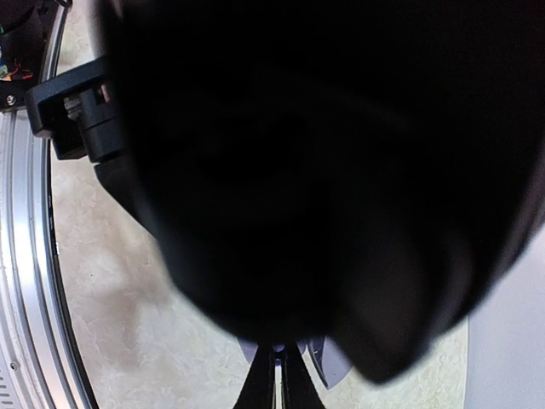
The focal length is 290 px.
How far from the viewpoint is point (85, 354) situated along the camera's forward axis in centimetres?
24.7

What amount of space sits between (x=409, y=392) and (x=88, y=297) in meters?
0.552

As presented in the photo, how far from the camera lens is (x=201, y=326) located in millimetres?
309

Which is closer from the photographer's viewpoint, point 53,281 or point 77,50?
point 53,281

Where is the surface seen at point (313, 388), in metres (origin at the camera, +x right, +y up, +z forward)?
(0.011, -0.050, 0.067)

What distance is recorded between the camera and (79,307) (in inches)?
10.02

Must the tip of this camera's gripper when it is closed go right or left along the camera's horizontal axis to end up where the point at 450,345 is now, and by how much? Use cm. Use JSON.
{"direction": "right", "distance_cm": 37.6}

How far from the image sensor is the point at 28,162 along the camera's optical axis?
24.7 cm

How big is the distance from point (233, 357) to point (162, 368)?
0.088 m

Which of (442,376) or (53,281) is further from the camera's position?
(442,376)

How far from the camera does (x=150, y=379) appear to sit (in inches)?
10.72

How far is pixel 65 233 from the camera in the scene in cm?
25.9

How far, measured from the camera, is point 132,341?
0.896ft

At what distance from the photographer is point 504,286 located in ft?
1.511

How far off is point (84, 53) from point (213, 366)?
0.426m

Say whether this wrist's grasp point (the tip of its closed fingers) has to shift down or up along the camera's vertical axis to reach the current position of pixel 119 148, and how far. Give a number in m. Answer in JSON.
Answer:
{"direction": "up", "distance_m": 0.067}

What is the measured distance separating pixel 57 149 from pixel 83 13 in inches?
15.04

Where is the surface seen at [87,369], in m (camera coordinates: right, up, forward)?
(-0.211, -0.188, 0.244)

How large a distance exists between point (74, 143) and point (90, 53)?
1.065 feet

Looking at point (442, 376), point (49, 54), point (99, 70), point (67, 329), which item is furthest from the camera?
point (442, 376)

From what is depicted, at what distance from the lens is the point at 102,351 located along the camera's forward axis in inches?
10.08

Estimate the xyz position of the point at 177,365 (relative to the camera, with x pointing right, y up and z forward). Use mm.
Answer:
(-112, -189, 288)

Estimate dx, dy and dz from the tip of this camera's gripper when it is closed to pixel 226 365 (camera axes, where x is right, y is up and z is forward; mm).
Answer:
(-58, -145, 219)

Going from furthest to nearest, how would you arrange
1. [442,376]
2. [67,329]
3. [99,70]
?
[442,376], [67,329], [99,70]

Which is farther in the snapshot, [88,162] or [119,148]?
[88,162]

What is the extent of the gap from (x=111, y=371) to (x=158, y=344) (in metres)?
0.068

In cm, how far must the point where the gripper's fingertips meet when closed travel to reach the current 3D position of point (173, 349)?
25.6
